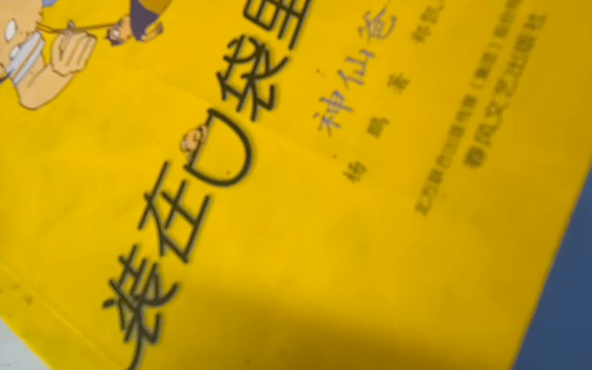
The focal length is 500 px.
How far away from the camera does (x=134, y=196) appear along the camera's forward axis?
94 mm

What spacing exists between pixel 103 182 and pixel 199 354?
37 millimetres

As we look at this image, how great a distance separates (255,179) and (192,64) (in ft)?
0.09

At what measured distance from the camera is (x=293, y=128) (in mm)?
86

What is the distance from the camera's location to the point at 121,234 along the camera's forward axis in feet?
0.31

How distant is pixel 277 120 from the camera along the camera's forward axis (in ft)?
0.29

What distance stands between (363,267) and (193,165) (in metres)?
0.04

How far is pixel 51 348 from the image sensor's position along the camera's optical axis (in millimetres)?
94

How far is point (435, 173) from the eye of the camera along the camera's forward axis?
7.7cm

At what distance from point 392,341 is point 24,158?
0.08 metres

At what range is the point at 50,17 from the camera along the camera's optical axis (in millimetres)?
112

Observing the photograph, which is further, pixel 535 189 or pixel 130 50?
pixel 130 50

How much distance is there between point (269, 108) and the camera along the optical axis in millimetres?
89

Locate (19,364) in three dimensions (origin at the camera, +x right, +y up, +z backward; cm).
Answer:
(-17.4, -10.5, -32.2)

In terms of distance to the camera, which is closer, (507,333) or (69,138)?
(507,333)

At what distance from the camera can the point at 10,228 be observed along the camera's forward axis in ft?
0.34

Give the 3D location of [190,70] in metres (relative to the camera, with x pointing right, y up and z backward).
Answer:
(-0.021, 0.021, -0.096)

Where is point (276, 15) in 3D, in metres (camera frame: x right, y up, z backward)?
(-0.004, 0.030, -0.092)

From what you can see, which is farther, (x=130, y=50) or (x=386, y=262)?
(x=130, y=50)

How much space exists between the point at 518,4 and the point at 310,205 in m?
0.04

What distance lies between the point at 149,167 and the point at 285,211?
29 mm
